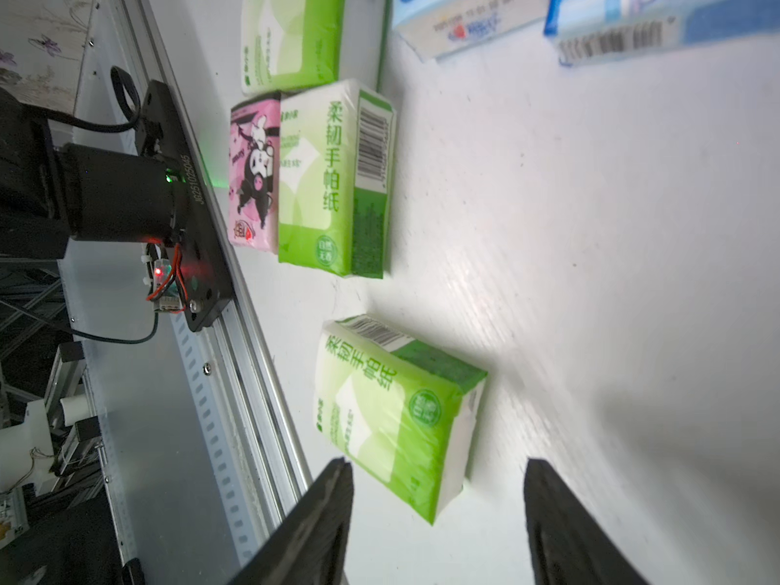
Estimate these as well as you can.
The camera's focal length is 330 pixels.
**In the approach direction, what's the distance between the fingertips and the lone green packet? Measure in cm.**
~2.9 centimetres

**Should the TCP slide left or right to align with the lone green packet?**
left

